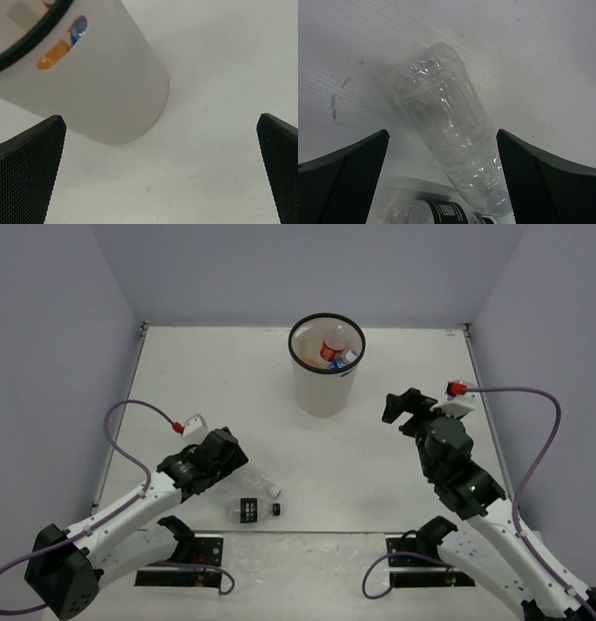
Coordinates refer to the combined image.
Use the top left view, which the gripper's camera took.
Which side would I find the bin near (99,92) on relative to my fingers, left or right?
Left

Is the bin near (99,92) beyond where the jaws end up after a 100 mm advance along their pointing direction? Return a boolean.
True

